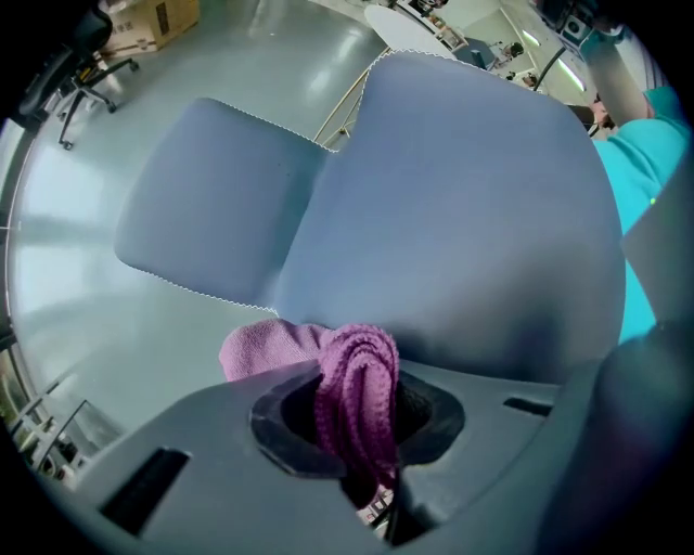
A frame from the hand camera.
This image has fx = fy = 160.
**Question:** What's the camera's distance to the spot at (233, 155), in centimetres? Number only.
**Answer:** 23.5

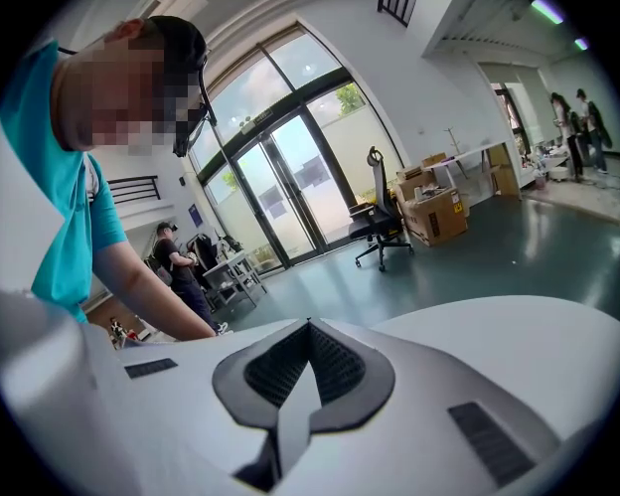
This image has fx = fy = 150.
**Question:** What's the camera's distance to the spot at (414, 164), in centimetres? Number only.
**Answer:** 168.4

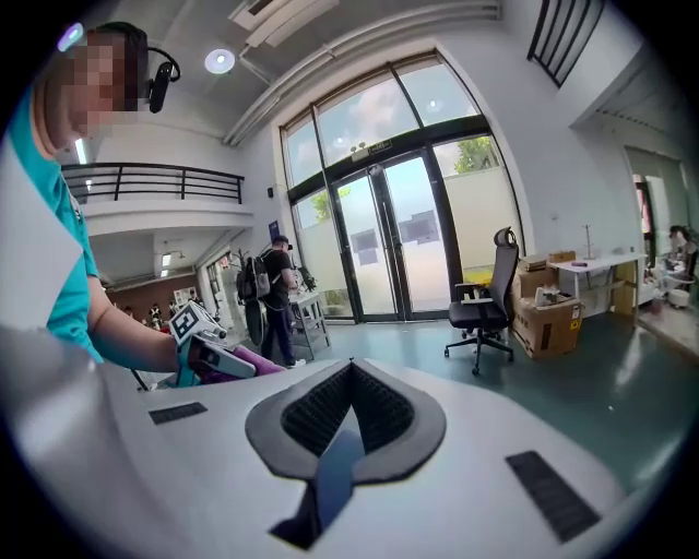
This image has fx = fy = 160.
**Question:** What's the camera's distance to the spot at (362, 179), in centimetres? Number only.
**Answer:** 248.6

